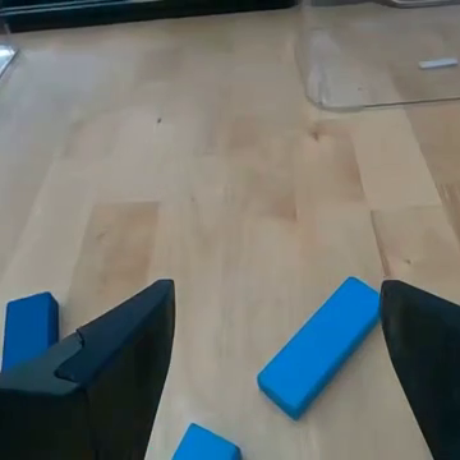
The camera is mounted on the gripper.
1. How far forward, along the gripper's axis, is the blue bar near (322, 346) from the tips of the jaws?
Around 7.3 cm
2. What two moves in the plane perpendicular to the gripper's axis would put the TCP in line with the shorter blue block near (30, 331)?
Left by 12.1 cm, then down by 6.8 cm
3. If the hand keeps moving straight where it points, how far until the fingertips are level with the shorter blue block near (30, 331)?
Around 9.1 cm
